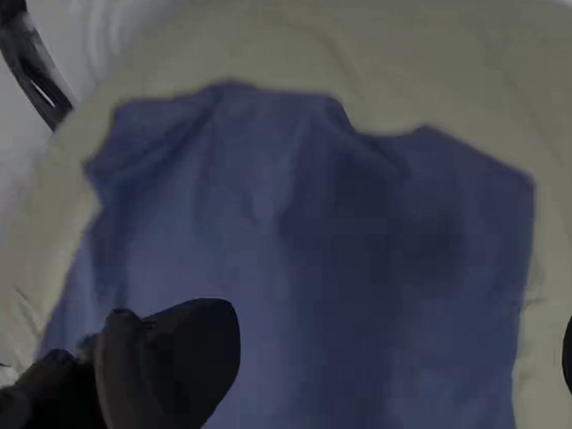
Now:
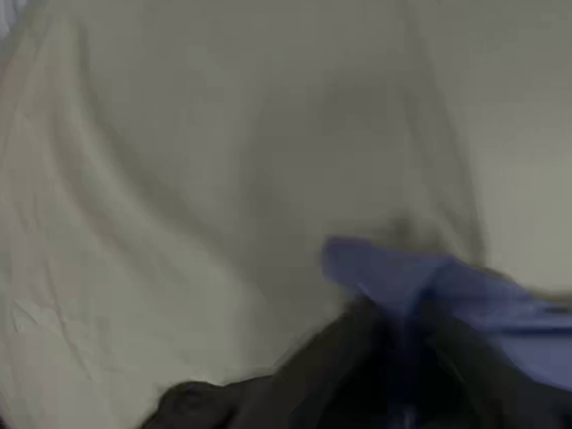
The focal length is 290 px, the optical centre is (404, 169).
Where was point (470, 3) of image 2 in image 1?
[566, 122]
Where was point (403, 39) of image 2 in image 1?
[548, 144]
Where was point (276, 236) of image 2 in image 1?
[531, 232]
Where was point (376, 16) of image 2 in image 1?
[532, 131]
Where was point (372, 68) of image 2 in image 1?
[542, 159]
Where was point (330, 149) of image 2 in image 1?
[540, 195]
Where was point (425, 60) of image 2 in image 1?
[560, 155]
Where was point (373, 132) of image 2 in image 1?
[553, 188]
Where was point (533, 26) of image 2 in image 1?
out of view
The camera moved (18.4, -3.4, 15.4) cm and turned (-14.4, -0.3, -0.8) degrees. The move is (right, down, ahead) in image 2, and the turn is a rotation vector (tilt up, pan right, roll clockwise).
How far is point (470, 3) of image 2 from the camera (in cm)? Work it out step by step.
Same point in image 1: (566, 122)
Lens distortion: too large to triangulate
Depth by eye ≈ 18.1 cm
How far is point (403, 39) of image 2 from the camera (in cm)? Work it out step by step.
Same point in image 1: (548, 144)
Lens distortion: too large to triangulate
Depth by eye ≈ 16.2 cm
